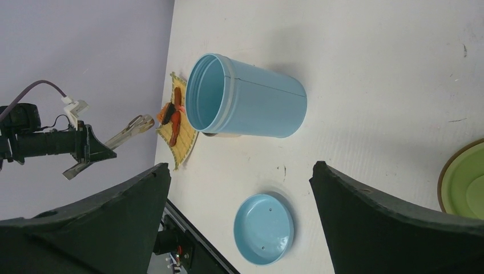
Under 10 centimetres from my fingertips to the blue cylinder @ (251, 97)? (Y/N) N
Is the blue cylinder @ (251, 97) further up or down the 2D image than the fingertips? up
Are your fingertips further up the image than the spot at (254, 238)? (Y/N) Y
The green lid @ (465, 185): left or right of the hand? right
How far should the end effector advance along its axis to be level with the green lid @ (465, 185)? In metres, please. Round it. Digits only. 0.03
